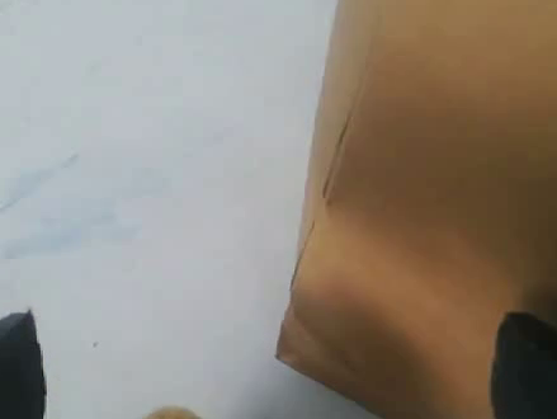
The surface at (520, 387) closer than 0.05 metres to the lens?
No
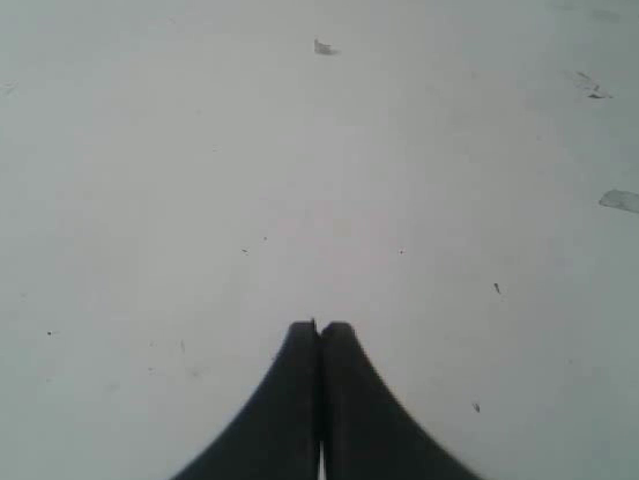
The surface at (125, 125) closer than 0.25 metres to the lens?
No
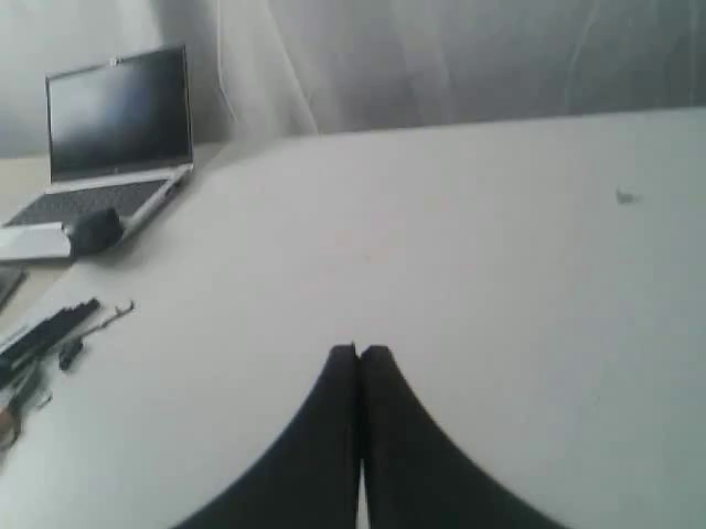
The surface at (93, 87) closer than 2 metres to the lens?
Yes
